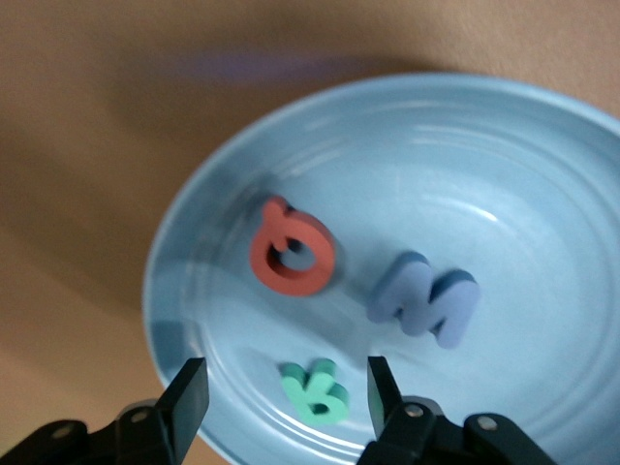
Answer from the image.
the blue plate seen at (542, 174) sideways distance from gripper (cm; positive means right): +8.4
